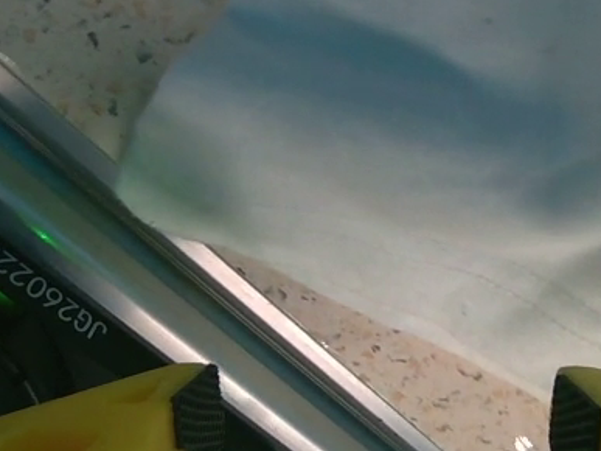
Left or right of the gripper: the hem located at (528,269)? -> right
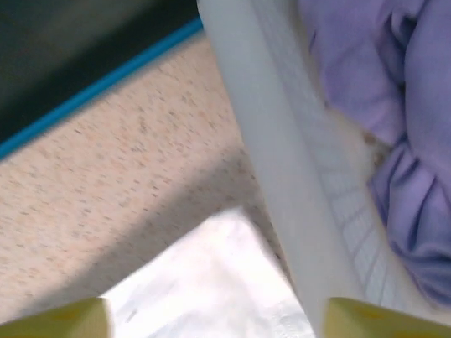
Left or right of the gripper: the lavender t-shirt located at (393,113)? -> right
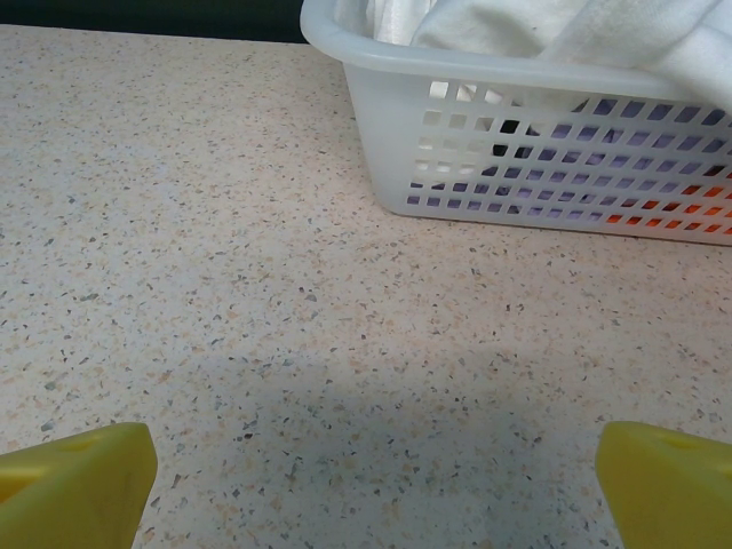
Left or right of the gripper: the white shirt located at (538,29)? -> right
